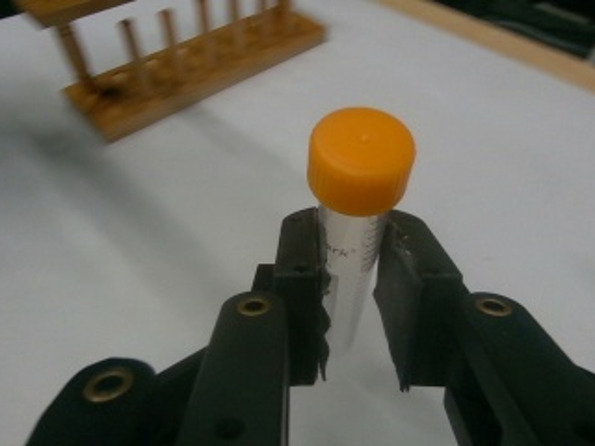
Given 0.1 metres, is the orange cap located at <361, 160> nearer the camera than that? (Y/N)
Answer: Y
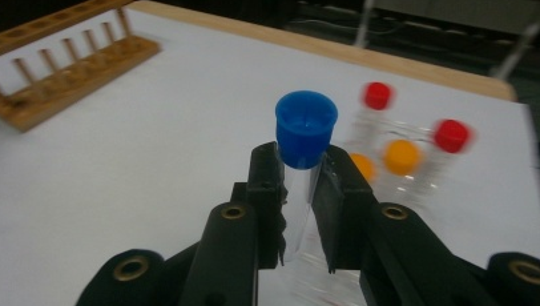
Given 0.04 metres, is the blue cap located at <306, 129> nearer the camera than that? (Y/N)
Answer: N
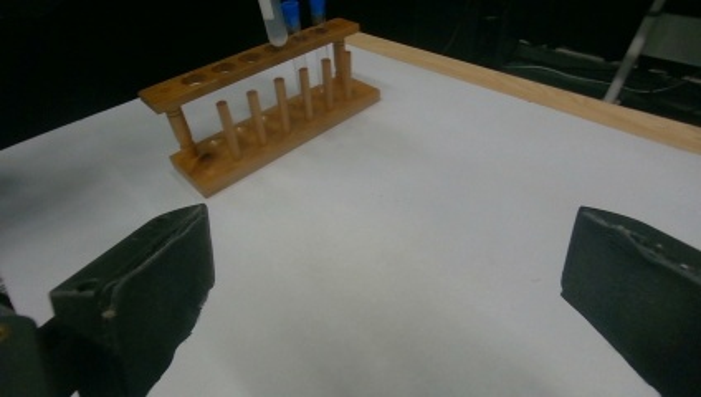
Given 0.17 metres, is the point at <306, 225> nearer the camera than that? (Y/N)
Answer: N
